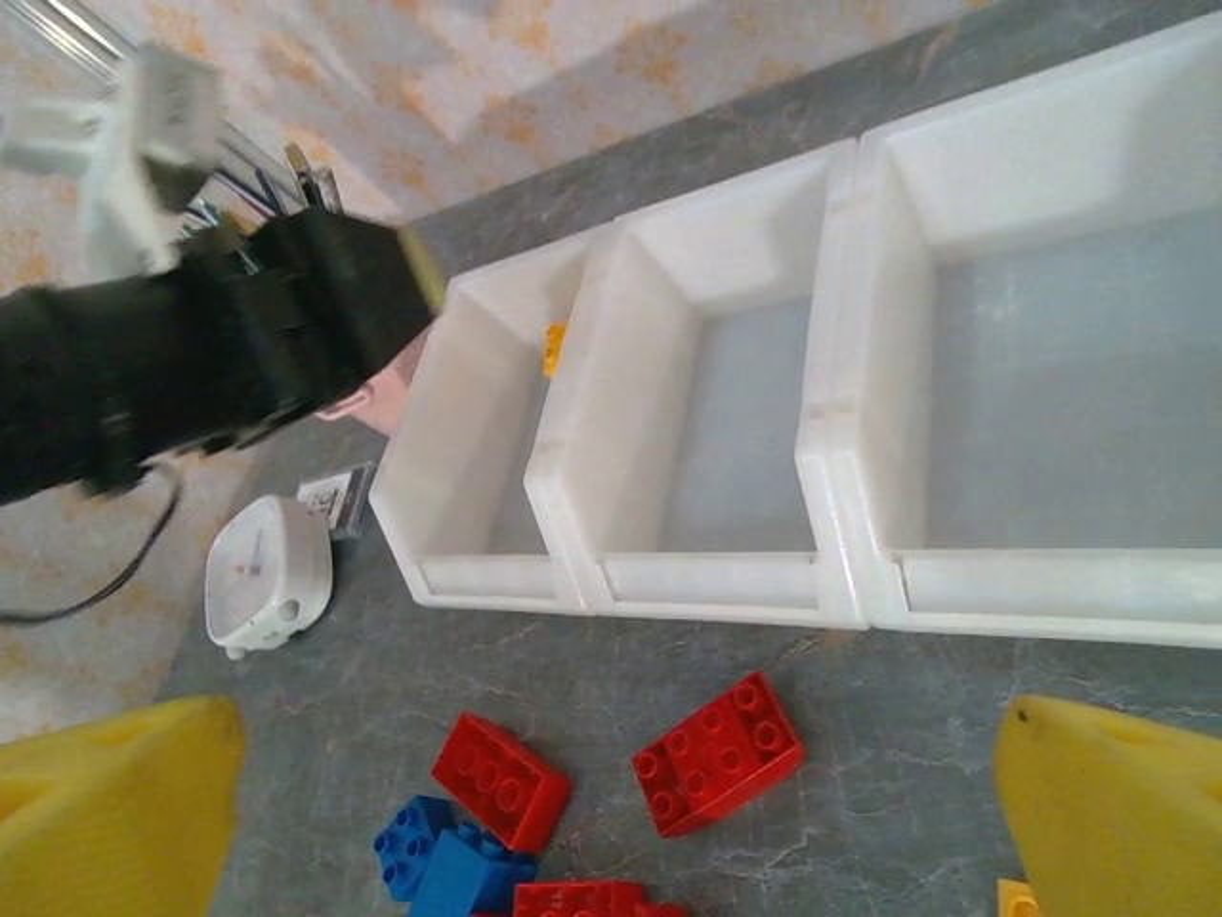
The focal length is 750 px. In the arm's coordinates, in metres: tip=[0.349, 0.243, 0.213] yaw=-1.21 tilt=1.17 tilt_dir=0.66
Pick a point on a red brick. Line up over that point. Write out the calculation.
Red brick: at (716, 753)
Where the gripper would land: (1003, 875)
Error right in the image ~ -0.082 m
Error up in the image ~ 0.044 m
Image right, in the arm's axes = (cos(yaw), sin(yaw)) = (cos(-1.21), sin(-1.21)) = (0.353, -0.936)
Image up, in the arm's axes = (-sin(yaw), cos(yaw)) = (0.936, 0.353)
Move = error right * image right + error up * image up = -0.082 * (0.353, -0.936) + 0.044 * (0.936, 0.353) = (0.012, 0.092) m
Target = tip + move = (0.349, 0.243) + (0.012, 0.092) = (0.361, 0.335) m
Length of the move = sqrt(0.012**2 + 0.092**2) = 0.093 m
Already lined up (within 0.02 m)? 0.093 >= 0.02, so no
